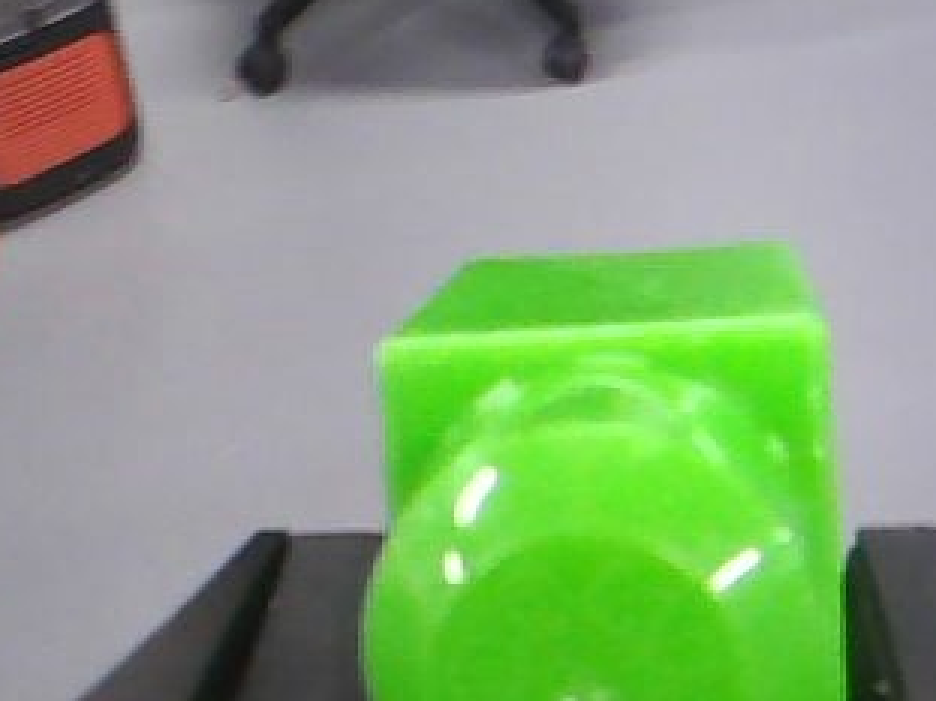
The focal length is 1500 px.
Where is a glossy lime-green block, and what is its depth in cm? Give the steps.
Pixel: (606, 624)
Edge pixels: (364, 627), (840, 616)
Size in pixels = √((840 − 364)² + (627 − 616)²) = 476 px
True size ≈ 3.0 cm
Depth = focal length × true size ÷ size in pixels = 1500 × 3.0 ÷ 476 = 9.5 cm
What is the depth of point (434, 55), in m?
1.90
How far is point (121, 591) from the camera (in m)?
1.32
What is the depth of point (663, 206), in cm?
170.5
